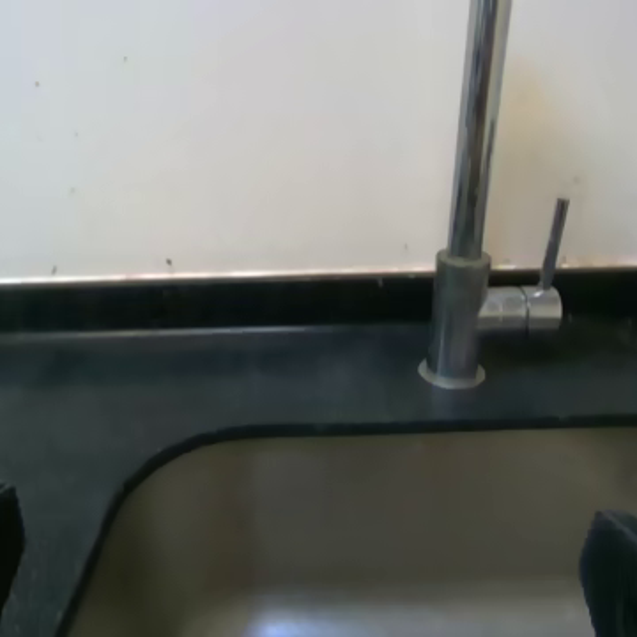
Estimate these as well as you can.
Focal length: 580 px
Measure how far the faucet is from the gripper's fingertips. Tell me briefly.

Distance is 28.2 centimeters.

